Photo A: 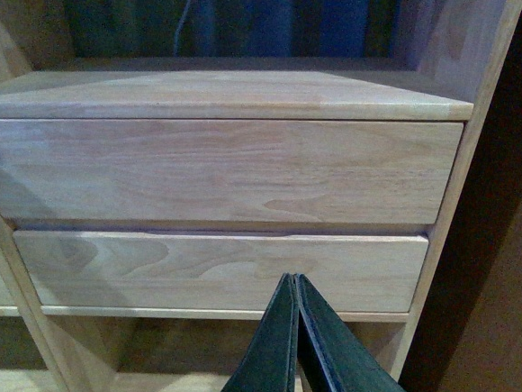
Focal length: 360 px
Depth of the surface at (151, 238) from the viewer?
roughly 46.8 cm
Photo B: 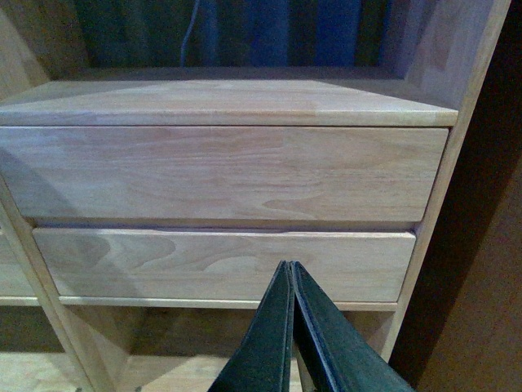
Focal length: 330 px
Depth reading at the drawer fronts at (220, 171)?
roughly 40.1 cm
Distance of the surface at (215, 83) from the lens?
roughly 49.0 cm
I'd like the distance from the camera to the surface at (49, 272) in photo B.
roughly 51.0 cm
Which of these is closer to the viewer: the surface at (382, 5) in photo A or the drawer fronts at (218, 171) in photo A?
the drawer fronts at (218, 171) in photo A
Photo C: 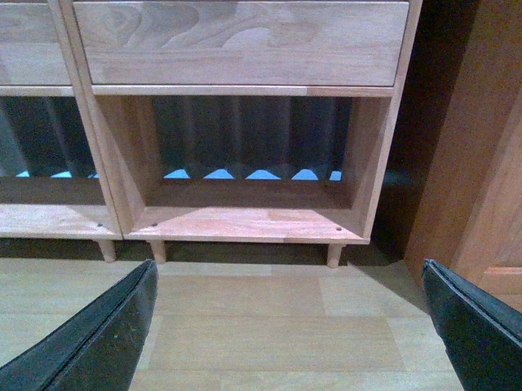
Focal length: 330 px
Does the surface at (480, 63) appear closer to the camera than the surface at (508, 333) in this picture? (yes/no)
no
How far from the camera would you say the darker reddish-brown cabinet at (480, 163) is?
roughly 58.0 cm
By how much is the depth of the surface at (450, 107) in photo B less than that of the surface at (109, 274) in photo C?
40.9 cm
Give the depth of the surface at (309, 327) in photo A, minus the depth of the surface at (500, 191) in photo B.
-41.2 cm
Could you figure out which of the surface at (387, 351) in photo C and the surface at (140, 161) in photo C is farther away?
the surface at (140, 161) in photo C
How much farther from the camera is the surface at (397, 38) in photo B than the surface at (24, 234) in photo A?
7.2 cm
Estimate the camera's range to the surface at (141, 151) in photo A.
roughly 40.1 cm
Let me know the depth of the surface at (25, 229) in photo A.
roughly 48.0 cm
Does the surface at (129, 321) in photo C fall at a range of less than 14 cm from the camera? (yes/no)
yes
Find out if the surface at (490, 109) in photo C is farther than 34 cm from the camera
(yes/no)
yes
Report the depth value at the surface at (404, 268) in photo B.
roughly 48.4 cm
